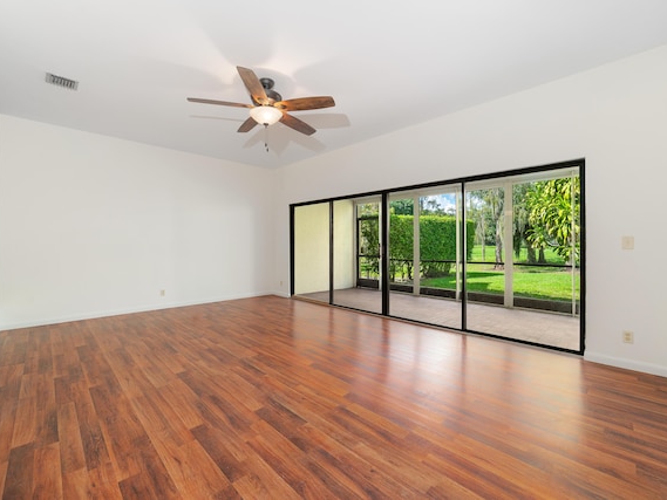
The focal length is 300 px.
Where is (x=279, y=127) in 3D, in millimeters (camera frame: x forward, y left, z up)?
(4623, 829, 1890)

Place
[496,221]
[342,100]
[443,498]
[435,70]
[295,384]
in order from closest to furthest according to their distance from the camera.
1. [443,498]
2. [295,384]
3. [435,70]
4. [342,100]
5. [496,221]

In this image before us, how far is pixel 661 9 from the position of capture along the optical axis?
7.47ft

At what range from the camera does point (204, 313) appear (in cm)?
523

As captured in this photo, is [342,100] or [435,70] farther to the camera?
[342,100]

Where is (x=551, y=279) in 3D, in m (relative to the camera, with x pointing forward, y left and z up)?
(5.36, -3.89, -0.52)

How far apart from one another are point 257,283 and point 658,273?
253 inches

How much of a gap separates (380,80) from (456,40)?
86cm

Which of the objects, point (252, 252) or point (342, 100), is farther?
point (252, 252)

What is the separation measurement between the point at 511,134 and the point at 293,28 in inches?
107

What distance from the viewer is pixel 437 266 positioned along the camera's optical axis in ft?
22.4

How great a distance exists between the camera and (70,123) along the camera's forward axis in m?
4.50

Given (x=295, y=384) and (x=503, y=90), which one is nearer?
(x=295, y=384)

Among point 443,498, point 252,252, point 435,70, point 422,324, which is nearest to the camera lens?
point 443,498

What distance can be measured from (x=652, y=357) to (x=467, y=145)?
9.48ft

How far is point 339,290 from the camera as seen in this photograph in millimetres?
7742

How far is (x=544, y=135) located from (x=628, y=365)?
8.07 ft

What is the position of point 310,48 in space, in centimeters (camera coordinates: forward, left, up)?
(273, 21, 183)

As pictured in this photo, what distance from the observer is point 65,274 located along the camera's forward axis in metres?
4.65

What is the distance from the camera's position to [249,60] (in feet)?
9.41

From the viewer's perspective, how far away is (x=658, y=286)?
271 centimetres

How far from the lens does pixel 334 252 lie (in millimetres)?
7457

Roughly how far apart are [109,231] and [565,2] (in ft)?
20.8
